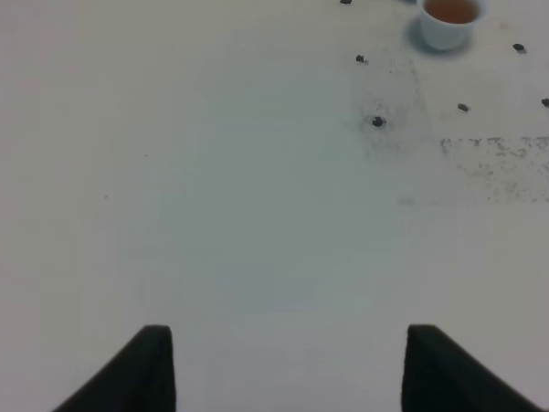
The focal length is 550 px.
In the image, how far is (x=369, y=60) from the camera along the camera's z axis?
418 mm

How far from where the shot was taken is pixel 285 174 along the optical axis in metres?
0.351

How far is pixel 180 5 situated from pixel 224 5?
35mm

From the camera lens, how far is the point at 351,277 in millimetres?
310

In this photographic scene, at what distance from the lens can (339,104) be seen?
39.0 cm

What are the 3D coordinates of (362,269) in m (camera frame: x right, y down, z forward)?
(0.050, 0.036, 0.313)

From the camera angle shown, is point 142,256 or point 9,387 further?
point 142,256

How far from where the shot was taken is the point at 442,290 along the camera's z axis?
0.306 metres

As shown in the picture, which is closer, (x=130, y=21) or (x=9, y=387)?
(x=9, y=387)

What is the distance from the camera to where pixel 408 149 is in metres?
0.367

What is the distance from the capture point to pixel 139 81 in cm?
39.8

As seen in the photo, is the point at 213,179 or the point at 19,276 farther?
the point at 213,179

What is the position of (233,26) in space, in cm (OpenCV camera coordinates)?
(-3.2, -14.1, 43.9)

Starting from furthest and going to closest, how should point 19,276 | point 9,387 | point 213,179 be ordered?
point 213,179 > point 19,276 > point 9,387

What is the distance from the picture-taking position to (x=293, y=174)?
0.352 metres

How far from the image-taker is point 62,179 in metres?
0.345

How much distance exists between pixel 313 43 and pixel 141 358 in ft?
1.199

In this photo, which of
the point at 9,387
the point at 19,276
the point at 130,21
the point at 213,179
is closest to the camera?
the point at 9,387

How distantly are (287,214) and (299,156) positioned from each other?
0.154ft

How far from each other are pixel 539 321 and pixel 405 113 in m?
0.162

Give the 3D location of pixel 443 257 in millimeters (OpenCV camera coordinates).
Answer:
(97, 29, 319)

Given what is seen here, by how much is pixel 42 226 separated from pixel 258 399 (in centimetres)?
16.1

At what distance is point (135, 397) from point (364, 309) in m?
0.221
